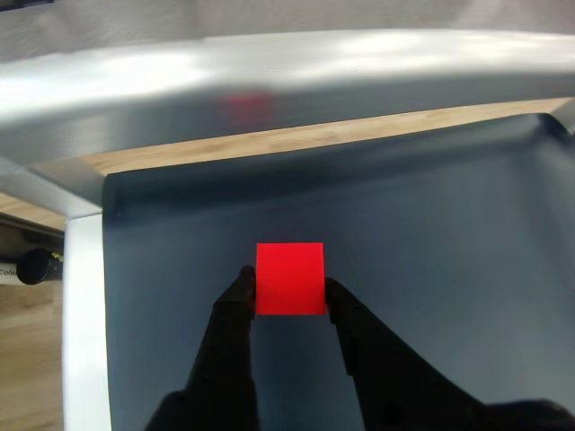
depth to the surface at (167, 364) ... 13.5 cm
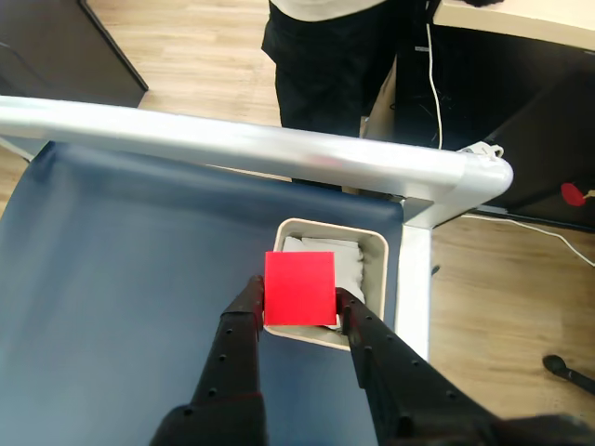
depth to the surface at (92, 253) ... 24.5 cm
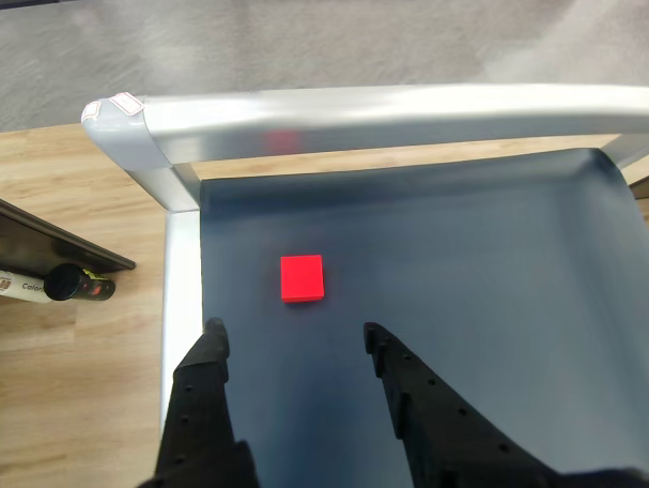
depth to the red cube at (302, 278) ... 18.8 cm
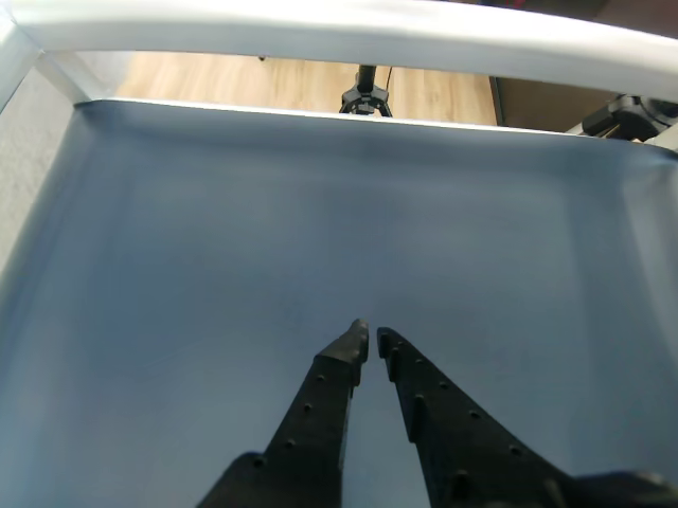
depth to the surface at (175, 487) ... 17.0 cm
